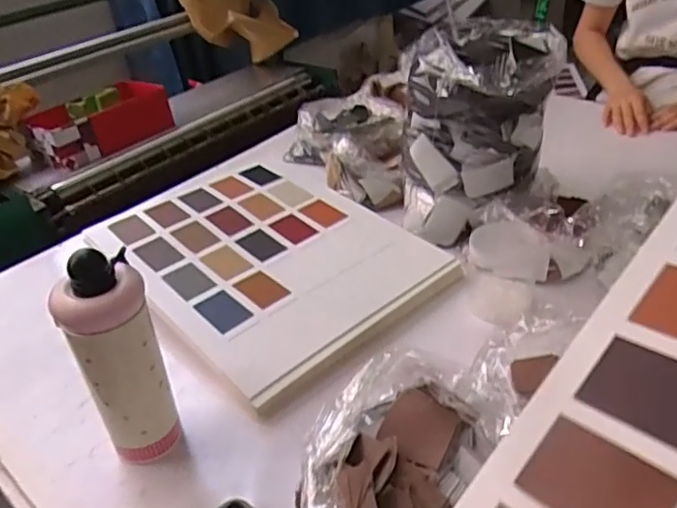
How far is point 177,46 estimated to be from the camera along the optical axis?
195.2 centimetres

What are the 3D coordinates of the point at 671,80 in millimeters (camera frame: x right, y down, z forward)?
(685, -356, 1235)

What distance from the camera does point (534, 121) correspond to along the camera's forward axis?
0.82 meters

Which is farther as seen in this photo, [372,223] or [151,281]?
[372,223]

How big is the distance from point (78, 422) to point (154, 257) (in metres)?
0.25

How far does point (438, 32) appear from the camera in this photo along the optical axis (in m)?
0.82

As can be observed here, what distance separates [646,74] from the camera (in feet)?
4.16

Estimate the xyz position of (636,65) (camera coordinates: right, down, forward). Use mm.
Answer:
(647, -408, 1301)

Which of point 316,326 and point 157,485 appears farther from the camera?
point 316,326

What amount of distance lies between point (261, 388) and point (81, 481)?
205 millimetres

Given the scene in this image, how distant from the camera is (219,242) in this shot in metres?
0.86

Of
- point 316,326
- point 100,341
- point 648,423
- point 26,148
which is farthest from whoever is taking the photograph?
point 26,148

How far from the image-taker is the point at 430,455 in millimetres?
542

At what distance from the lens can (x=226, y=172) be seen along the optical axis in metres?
1.04

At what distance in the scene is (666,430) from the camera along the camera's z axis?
0.31 m

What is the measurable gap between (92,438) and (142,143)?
776mm

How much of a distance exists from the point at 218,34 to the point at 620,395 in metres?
1.39

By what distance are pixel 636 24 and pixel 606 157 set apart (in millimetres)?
307

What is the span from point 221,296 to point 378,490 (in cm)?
35.5

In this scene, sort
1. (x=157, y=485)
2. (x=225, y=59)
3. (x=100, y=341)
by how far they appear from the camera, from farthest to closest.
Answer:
(x=225, y=59), (x=157, y=485), (x=100, y=341)

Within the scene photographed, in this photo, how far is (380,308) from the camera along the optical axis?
76.9 centimetres

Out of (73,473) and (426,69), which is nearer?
(73,473)

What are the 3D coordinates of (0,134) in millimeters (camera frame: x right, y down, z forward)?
(-662, -235, 1173)
